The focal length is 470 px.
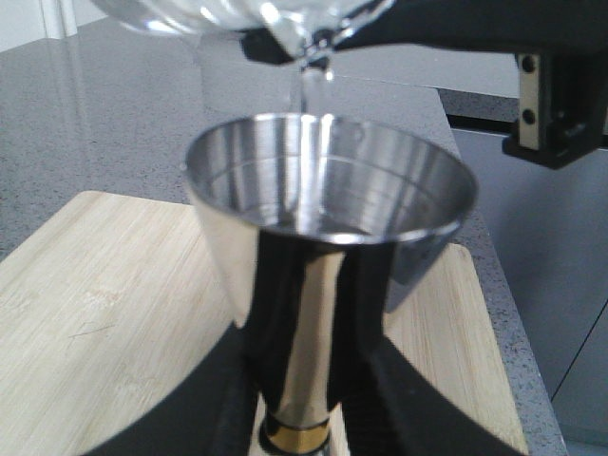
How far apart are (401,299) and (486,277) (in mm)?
279

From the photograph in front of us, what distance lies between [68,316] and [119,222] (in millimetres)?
86

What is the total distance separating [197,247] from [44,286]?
8.6 cm

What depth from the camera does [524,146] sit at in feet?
0.448

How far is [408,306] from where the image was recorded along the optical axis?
0.271 m

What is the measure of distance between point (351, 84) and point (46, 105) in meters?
0.406

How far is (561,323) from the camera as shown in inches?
36.42

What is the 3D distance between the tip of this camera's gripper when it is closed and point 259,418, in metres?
0.029

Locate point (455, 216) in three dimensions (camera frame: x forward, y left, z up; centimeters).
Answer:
(7.7, -2.5, -0.1)

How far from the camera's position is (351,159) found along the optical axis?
9.7 centimetres

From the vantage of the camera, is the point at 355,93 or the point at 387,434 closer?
the point at 387,434

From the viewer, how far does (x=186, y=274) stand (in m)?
0.276

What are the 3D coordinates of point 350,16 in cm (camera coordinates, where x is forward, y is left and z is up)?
(8.5, -0.8, 3.5)

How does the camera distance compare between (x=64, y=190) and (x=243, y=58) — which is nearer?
(x=64, y=190)

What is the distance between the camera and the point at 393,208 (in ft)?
0.306

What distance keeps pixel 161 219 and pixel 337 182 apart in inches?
9.65

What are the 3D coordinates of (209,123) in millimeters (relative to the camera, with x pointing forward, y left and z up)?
(524, 106, 96)

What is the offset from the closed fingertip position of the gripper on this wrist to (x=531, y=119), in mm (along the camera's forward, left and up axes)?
(18, -65, 58)

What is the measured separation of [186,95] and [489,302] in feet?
1.446

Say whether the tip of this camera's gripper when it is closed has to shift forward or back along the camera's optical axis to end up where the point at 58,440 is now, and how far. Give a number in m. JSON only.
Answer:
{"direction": "forward", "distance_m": 0.070}

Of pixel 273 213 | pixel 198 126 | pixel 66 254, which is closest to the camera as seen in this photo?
pixel 273 213

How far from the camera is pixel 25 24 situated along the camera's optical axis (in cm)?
71.0

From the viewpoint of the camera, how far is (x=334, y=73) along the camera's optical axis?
2.448ft

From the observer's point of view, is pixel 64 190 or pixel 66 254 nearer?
pixel 66 254

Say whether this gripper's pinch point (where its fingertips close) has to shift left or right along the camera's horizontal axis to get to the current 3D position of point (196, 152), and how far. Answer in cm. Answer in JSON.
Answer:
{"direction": "left", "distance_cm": 1.9}

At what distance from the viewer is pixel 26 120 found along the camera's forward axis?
0.483 m

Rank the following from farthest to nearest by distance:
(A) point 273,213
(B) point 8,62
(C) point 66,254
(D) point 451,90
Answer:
(D) point 451,90 → (B) point 8,62 → (C) point 66,254 → (A) point 273,213
